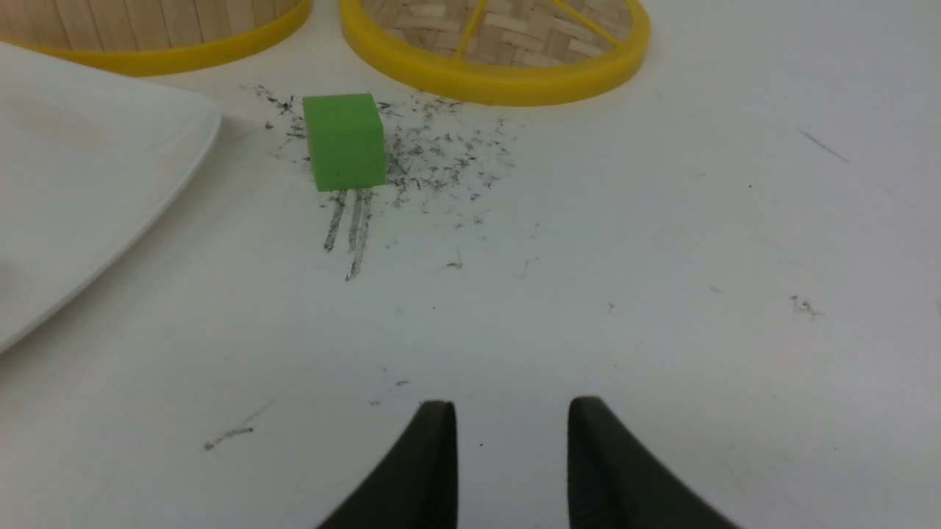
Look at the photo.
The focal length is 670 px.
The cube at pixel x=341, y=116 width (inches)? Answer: 1.4 inches.
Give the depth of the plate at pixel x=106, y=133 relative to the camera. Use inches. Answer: 13.6 inches.
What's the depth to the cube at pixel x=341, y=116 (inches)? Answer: 12.9 inches.
